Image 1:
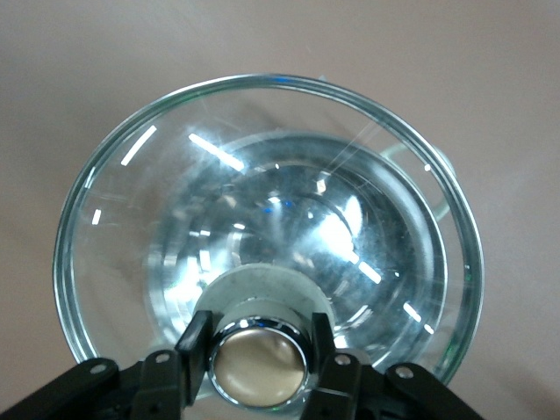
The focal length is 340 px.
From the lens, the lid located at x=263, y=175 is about 273 mm away.
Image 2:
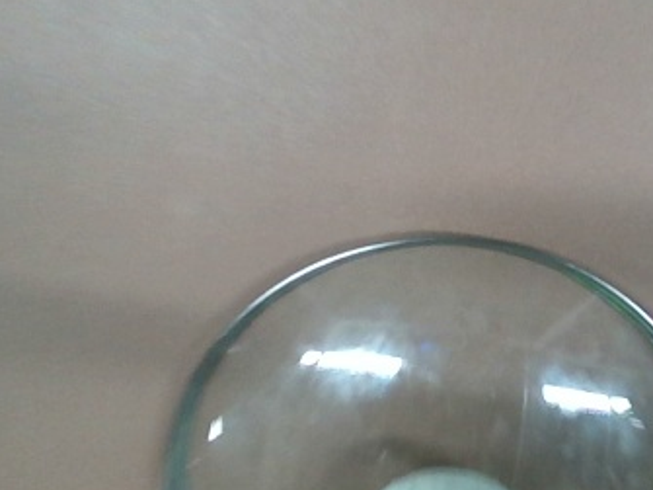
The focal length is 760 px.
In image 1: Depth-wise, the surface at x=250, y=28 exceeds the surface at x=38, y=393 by 267 mm.
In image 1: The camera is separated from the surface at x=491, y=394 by 417 mm.
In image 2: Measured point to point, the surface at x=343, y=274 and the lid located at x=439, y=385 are 61 mm apart.
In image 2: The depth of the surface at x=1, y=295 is 329 mm.
